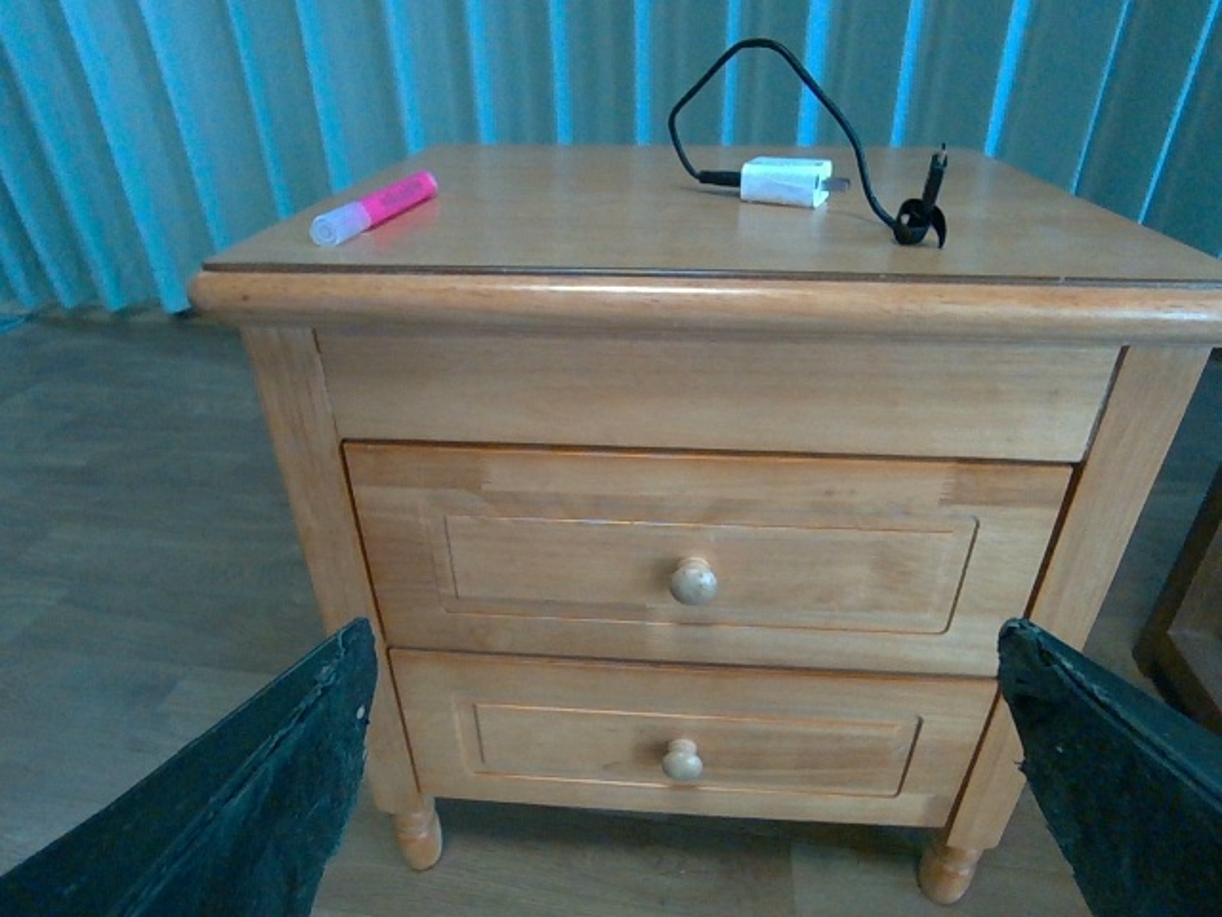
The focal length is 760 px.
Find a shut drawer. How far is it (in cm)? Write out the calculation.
Position in the image: (697, 562)
Opposite edges: (365, 540), (1036, 571)
Apparent size = √((1036 − 365)² + (571 − 540)²) = 672 px
Actual size ≈ 36.2 cm
Depth = focal length × actual size / apparent size = 760 × 36.2 / 672 = 40.9 cm
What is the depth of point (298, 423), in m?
0.383
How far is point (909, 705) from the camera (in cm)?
45.6
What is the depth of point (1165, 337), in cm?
31.6
